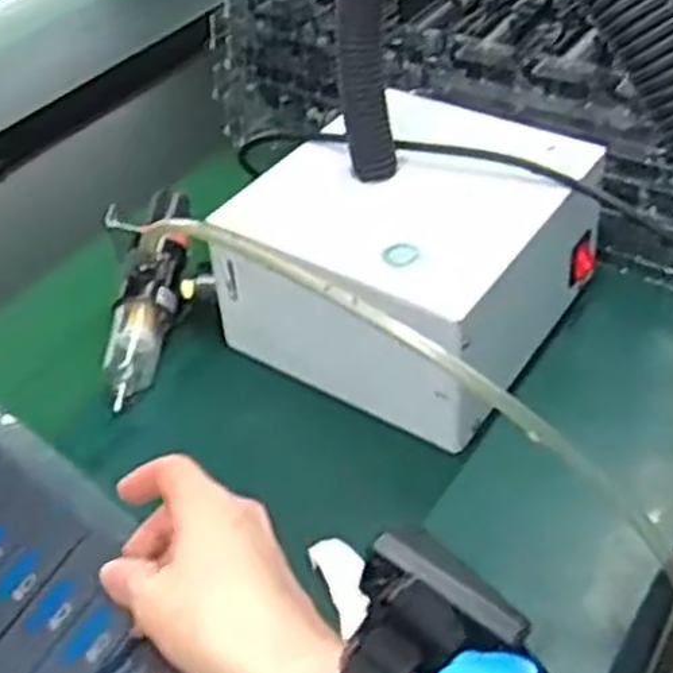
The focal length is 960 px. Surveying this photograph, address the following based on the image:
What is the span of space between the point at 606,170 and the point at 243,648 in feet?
1.257

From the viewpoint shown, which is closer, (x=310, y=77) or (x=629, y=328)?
(x=629, y=328)

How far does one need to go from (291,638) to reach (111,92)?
0.670 meters

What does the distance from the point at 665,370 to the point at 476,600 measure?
0.262 meters

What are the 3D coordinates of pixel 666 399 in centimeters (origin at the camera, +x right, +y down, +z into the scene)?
(19.5, 3.7, 56.9)

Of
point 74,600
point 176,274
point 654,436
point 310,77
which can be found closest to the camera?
point 74,600

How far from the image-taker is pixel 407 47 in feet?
2.186

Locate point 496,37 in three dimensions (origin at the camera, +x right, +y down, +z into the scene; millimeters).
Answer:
(111, -206, 641)

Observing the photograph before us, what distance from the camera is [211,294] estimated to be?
609mm

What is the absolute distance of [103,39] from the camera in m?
1.117

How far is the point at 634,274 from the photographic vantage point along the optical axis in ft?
2.134

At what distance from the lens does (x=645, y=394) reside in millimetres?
575

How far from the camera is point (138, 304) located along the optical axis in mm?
599

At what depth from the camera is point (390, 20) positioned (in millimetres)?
684

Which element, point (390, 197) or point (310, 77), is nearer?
point (390, 197)

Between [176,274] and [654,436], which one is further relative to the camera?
[176,274]

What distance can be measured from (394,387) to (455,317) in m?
0.082

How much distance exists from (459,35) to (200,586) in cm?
43.2

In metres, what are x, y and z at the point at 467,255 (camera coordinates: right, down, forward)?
(0.071, -0.044, 0.516)

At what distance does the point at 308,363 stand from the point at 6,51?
70.4 cm

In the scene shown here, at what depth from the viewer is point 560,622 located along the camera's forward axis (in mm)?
490

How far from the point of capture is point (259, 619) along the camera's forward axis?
38.4 centimetres

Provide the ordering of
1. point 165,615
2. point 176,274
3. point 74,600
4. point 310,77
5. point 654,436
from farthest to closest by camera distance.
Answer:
1. point 310,77
2. point 176,274
3. point 654,436
4. point 74,600
5. point 165,615
